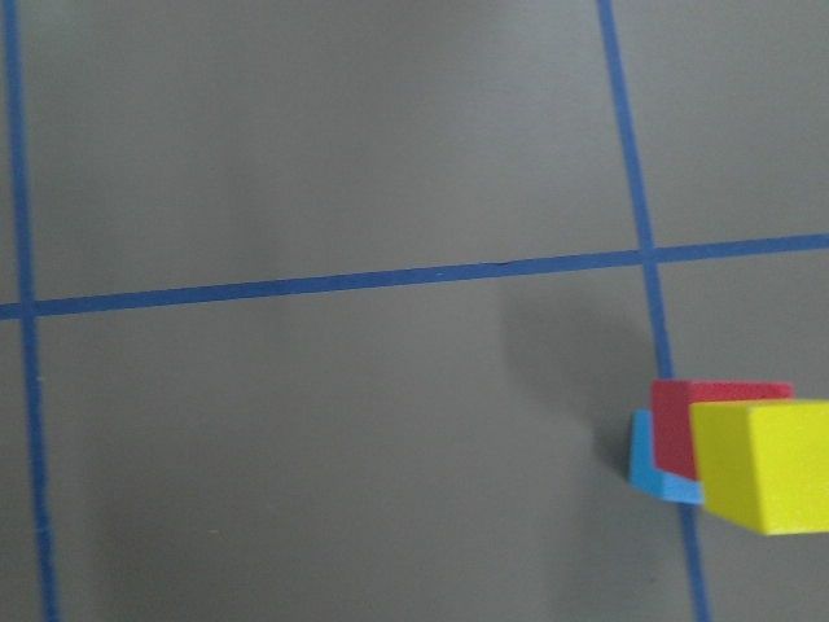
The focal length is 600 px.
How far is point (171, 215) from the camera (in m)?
0.402
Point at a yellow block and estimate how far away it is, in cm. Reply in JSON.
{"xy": [760, 452], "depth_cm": 24.3}
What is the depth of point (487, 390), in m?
0.393
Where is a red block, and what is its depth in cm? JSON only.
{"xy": [671, 398], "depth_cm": 31.0}
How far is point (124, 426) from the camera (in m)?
0.388
